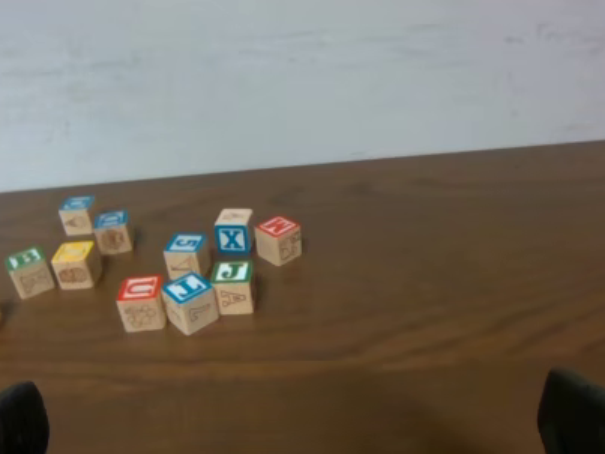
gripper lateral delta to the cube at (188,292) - Left 0.070 m
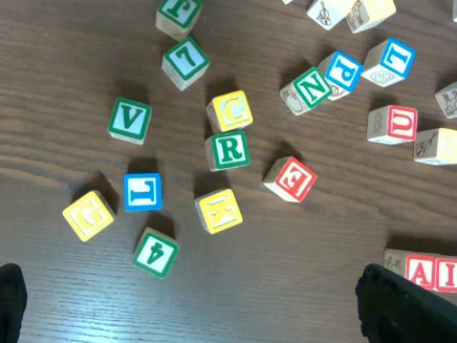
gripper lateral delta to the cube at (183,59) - Left 0.004 m
